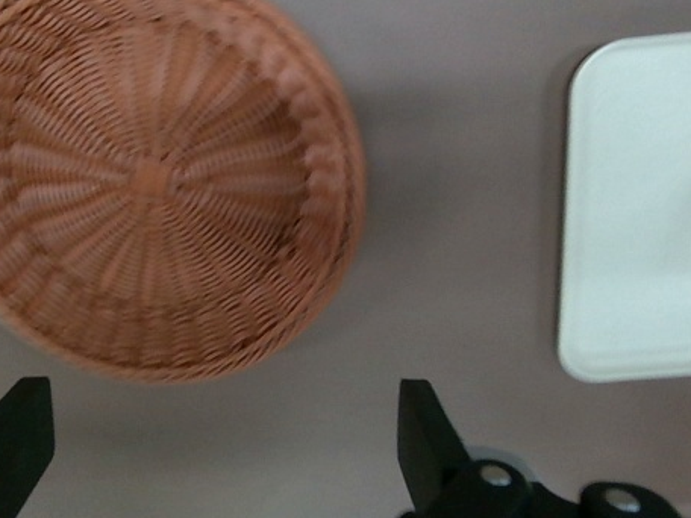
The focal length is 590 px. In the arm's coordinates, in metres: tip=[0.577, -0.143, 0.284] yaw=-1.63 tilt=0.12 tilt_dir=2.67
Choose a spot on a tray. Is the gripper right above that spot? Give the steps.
Tray: at (664, 208)
Going straight down, the gripper lands at: (272, 168)
Gap right in the image ≈ 0.290 m
Gap up in the image ≈ -0.035 m
Image right, in the arm's axes = (cos(yaw), sin(yaw)) = (cos(-1.63), sin(-1.63)) = (-0.059, -0.998)
Image up, in the arm's axes = (-sin(yaw), cos(yaw)) = (0.998, -0.059)
Move = gap right × image right + gap up × image up = 0.290 × (-0.059, -0.998) + (-0.035) × (0.998, -0.059) = (-0.052, -0.287) m
New position = tip + move = (0.577, -0.143) + (-0.052, -0.287) = (0.525, -0.430) m
Distance to move = √((-0.052)² + (-0.287)²) = 0.292 m
Lined up (within 0.02 m)? 0.292 ≥ 0.02, so no
